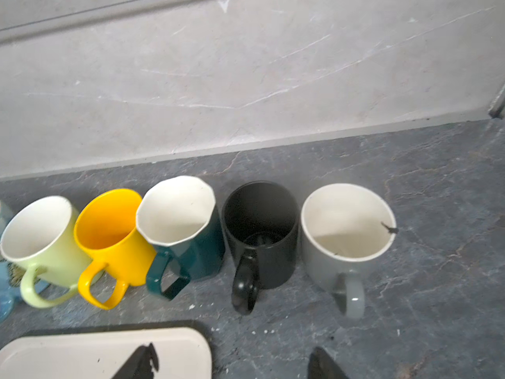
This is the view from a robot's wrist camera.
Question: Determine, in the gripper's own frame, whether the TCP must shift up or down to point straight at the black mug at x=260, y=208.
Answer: down

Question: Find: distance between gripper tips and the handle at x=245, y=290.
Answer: about 6.3 in

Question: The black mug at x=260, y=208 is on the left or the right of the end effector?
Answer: right

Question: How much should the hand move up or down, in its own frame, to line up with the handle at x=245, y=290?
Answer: 3.6 in down

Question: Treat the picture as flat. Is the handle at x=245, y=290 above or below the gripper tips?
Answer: above

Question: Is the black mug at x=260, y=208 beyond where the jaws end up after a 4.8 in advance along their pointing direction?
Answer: yes

